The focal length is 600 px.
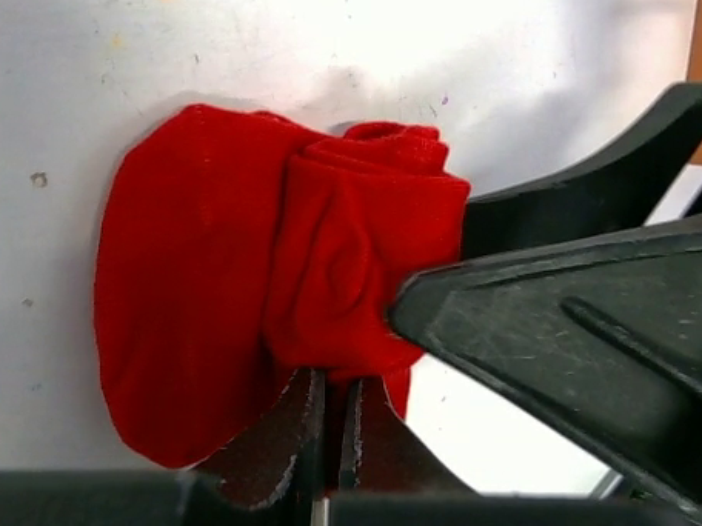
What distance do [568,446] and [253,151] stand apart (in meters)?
0.300

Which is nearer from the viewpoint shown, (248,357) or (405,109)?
(248,357)

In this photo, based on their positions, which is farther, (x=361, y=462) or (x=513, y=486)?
(x=513, y=486)

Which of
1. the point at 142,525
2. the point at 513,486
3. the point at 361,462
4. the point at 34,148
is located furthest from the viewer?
the point at 513,486

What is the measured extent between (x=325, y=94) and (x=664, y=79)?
0.818 feet

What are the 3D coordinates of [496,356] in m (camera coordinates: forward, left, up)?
(0.121, -0.030, -0.019)

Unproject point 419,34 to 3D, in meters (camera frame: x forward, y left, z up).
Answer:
(0.175, -0.020, 0.065)

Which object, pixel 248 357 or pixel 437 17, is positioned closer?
pixel 248 357

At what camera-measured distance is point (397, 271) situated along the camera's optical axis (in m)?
0.130

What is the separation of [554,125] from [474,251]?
99 mm

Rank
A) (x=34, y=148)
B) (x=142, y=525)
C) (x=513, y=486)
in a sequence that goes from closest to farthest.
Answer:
1. (x=142, y=525)
2. (x=34, y=148)
3. (x=513, y=486)

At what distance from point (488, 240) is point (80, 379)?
0.113 m

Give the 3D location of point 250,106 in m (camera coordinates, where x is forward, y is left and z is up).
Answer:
(0.139, 0.023, 0.035)

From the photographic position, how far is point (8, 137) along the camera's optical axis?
10.5 cm

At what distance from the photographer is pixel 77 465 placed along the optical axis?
0.414ft

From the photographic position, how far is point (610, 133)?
28.8 centimetres

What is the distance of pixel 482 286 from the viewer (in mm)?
117

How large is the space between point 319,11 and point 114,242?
0.242ft

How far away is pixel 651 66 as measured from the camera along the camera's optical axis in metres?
0.308

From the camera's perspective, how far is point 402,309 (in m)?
0.119

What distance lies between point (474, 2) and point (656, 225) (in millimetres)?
103

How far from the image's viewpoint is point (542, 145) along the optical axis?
0.242 meters

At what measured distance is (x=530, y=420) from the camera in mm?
299
